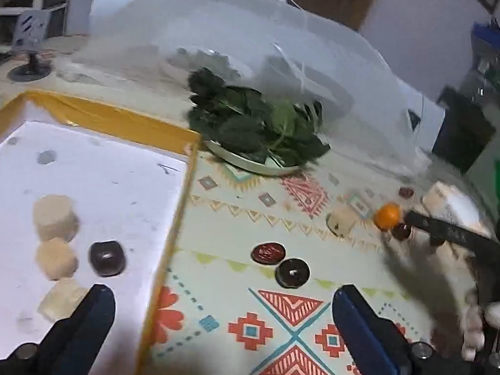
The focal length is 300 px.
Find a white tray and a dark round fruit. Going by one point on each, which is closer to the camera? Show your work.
White tray: pixel (125, 190), depth ≈ 28.1 cm
Dark round fruit: pixel (106, 256), depth ≈ 20.3 cm
Depths: 20.3 < 28.1
Closer to the camera: dark round fruit
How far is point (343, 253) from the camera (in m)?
0.319
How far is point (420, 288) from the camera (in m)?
0.317
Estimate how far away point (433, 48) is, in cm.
117.3
